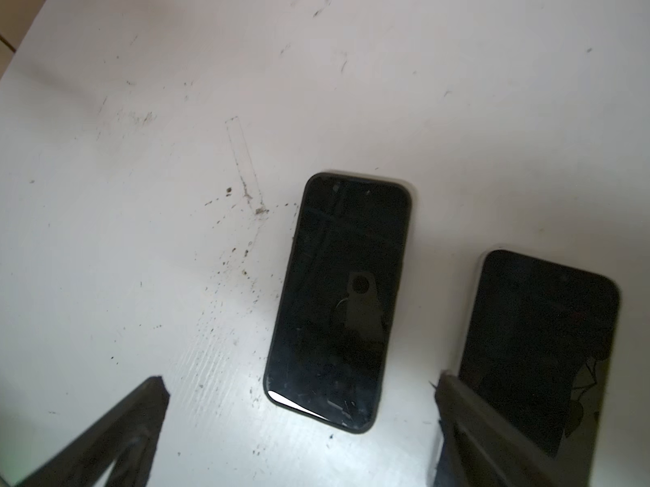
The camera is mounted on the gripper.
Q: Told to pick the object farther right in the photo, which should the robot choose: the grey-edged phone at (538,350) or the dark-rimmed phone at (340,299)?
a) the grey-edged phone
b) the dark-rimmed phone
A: a
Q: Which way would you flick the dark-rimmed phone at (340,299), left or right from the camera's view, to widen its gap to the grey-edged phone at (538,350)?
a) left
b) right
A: a
